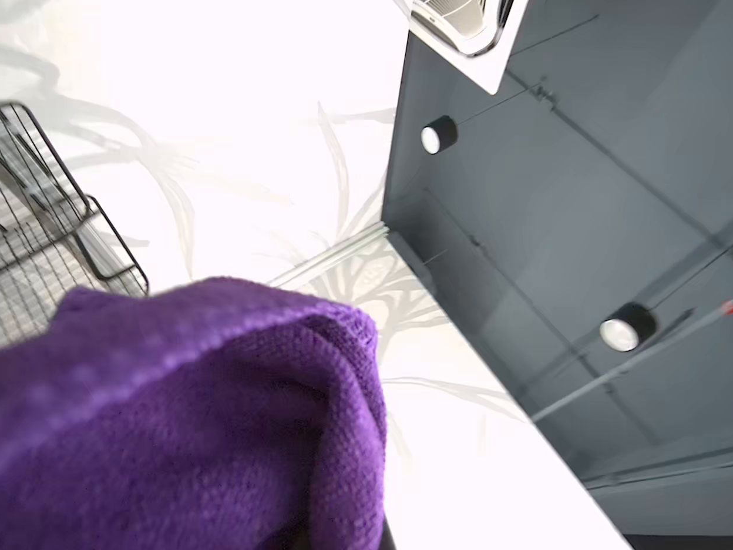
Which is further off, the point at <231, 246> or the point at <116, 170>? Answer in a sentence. Between the point at <231, 246> and the point at <116, 170>, the object deeper in the scene is the point at <231, 246>.
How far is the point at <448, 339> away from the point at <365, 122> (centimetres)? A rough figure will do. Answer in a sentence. A straight line from the point at <448, 339> to the point at <365, 122> would be 47 cm long.
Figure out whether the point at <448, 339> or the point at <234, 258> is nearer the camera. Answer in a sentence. Looking at the point at <234, 258> and the point at <448, 339>, the camera sits closer to the point at <234, 258>.
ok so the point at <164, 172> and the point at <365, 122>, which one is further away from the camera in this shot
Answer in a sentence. Between the point at <365, 122> and the point at <164, 172>, the one that lies farther from the camera is the point at <365, 122>.
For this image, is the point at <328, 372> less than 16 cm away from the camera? yes
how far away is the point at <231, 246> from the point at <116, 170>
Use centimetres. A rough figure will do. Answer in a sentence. The point at <231, 246> lies at a distance from the point at <116, 170> of about 26 cm.
